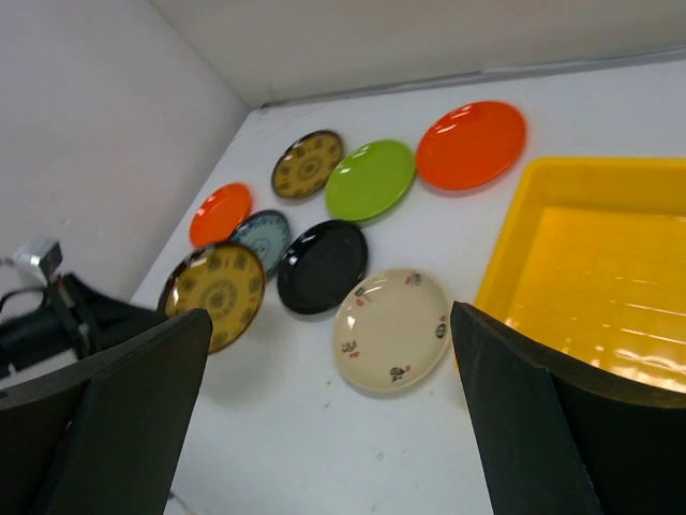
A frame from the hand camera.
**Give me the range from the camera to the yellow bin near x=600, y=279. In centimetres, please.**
Roughly 40.4 centimetres.

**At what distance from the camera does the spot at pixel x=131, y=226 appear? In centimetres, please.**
Roughly 85.7 centimetres.

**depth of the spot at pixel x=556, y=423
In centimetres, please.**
Roughly 7.6 centimetres.

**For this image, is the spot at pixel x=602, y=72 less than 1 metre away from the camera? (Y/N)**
Y.

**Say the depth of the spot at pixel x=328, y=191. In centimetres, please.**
Roughly 66.3 centimetres.

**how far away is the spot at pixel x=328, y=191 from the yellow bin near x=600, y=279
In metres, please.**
Roughly 0.396 metres.

